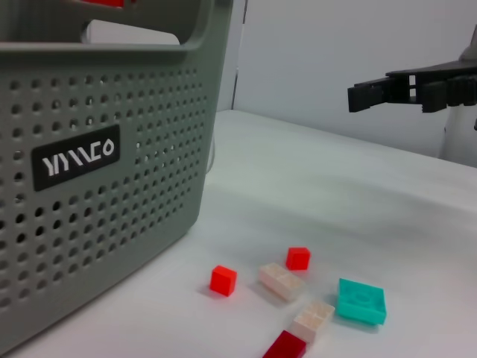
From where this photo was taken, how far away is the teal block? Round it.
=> Approximately 12in
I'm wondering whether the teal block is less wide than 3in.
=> Yes
